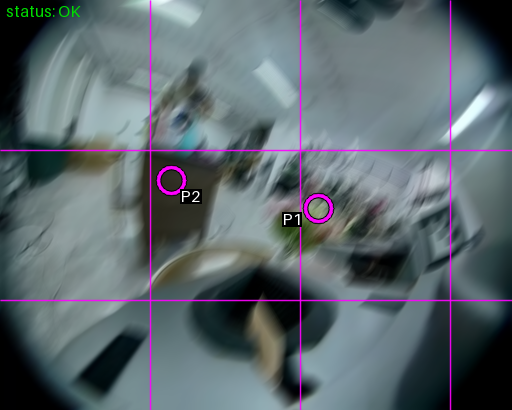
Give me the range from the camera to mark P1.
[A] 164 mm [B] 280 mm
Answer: [B] 280 mm
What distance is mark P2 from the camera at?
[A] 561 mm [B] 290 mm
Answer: [A] 561 mm
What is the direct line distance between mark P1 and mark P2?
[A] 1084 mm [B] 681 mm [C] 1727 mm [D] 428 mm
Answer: [B] 681 mm
